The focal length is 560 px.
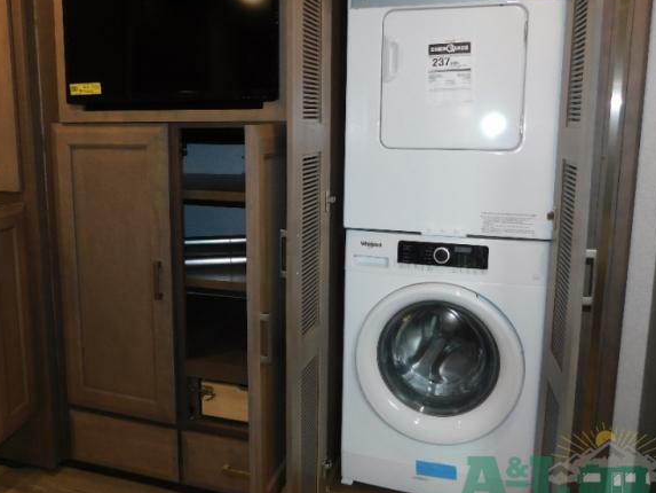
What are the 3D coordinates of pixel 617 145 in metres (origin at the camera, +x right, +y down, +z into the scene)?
(0.83, -0.29, 1.66)

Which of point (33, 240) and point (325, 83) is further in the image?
point (33, 240)

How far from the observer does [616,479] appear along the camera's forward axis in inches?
74.8

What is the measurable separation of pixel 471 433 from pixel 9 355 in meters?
1.63

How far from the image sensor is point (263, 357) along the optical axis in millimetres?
1685

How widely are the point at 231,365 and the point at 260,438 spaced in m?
0.41

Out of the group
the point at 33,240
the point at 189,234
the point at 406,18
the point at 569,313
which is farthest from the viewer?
the point at 189,234

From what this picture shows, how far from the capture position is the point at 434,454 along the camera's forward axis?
193 cm

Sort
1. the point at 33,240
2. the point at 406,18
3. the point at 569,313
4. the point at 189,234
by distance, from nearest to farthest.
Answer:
the point at 569,313, the point at 406,18, the point at 33,240, the point at 189,234

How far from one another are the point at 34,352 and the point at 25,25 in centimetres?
121

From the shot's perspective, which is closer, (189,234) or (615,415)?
(615,415)

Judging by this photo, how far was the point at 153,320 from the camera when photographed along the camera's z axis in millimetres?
2038

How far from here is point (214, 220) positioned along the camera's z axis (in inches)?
99.6

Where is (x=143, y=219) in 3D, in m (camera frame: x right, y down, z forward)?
(-0.66, -0.10, 1.98)

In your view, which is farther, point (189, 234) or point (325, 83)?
point (189, 234)

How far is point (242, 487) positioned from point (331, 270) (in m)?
0.87

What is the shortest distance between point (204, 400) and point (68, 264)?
0.73 m

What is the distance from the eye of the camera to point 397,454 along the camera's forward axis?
1.97m

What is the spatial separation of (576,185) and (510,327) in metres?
0.55

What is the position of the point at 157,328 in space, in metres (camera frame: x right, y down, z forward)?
(-0.63, 0.30, 2.04)

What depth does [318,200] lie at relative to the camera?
5.68 ft

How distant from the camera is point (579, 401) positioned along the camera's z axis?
71.5 inches

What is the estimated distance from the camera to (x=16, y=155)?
1.98 meters
